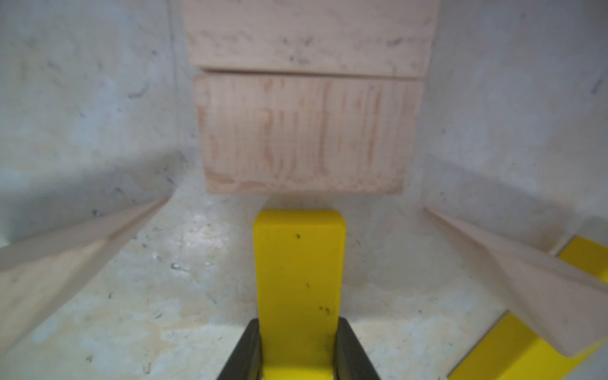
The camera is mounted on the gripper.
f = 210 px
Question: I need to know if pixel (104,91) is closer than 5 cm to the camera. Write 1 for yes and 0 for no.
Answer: 0

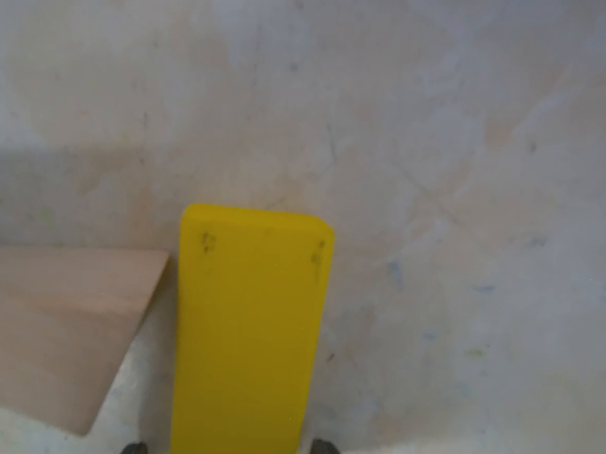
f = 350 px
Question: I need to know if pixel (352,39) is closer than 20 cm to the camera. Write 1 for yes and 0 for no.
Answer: 1

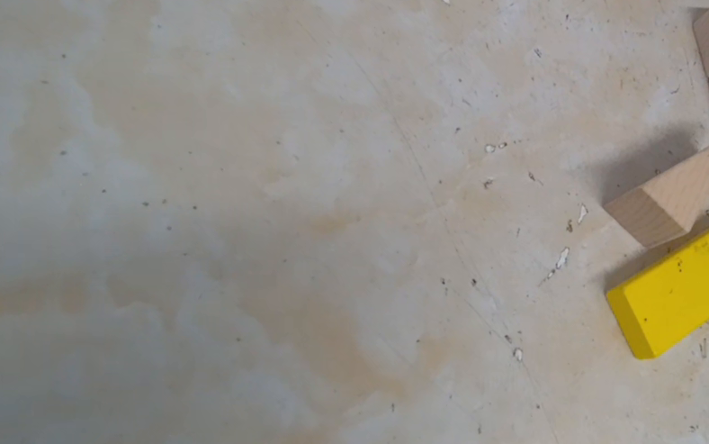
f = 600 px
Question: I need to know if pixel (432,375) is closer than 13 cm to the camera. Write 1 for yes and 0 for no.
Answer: 0

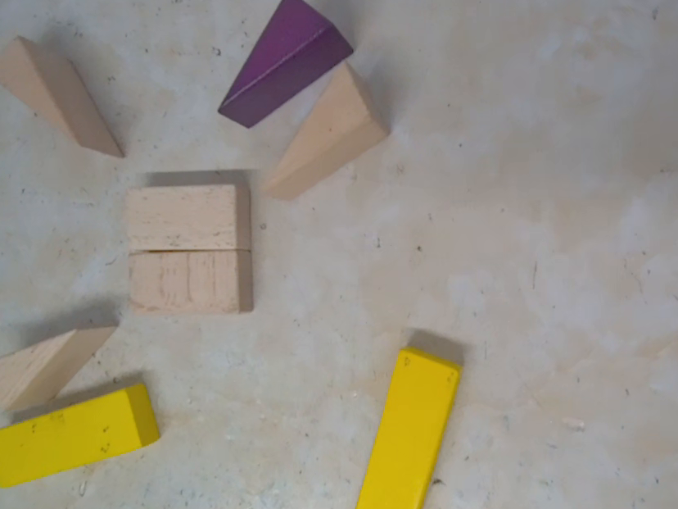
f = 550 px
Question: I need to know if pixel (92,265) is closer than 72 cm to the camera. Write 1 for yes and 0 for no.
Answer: 1

